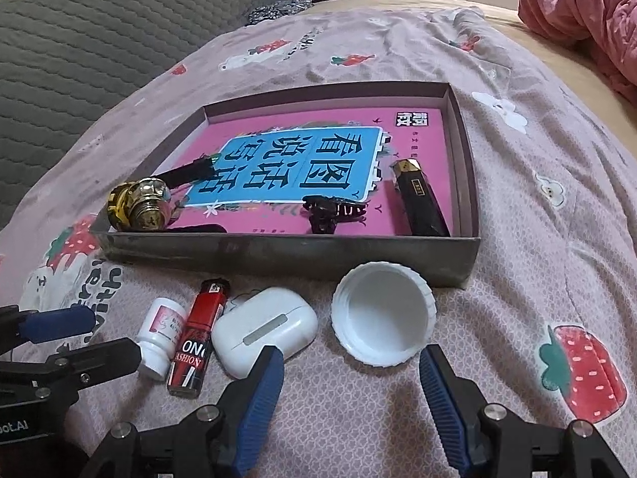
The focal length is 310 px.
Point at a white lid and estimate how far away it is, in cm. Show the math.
Location: (383, 307)
Edge pixels: (375, 366), (391, 263)
Span in pixels = √((391 - 375)² + (366 - 263)²) = 104 px
Real span ≈ 5.1 cm
Distance = focal length · real span / span in pixels = 310 · 5.1 / 104 = 15.2 cm
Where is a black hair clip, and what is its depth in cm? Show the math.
Location: (327, 211)
Edge pixels: (309, 214), (363, 217)
Span in pixels = √((363 - 309)² + (217 - 214)²) = 54 px
Real span ≈ 3.4 cm
Distance = focal length · real span / span in pixels = 310 · 3.4 / 54 = 19.5 cm
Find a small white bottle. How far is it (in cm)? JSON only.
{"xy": [161, 328], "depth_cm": 15.7}
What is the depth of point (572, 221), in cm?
19.6
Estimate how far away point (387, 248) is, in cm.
15.1
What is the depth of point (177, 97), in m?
0.449
